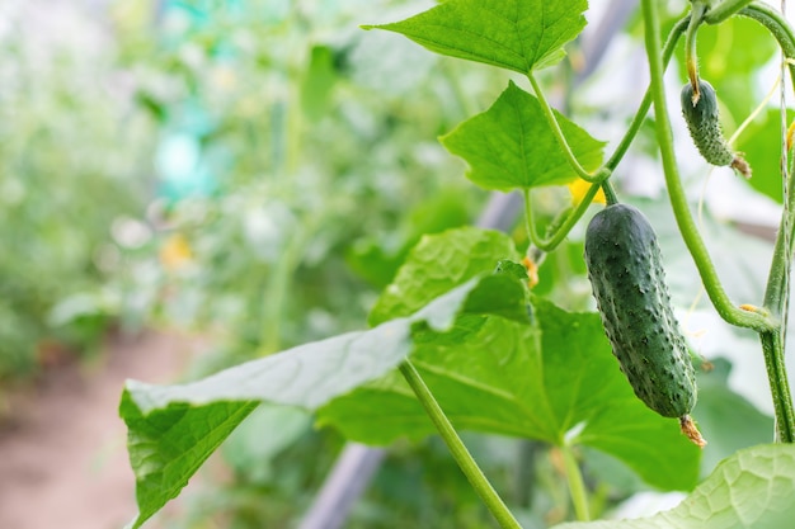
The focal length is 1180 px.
- Before I go further, how long is the small young cucumber seen at column 639, row 311? Report lengths in centimetres.
- approximately 9.3 cm
- Checking: how far is the small young cucumber seen at column 639, row 311 from my camera right now? Report lengths in centimetres.
- approximately 43.8 cm
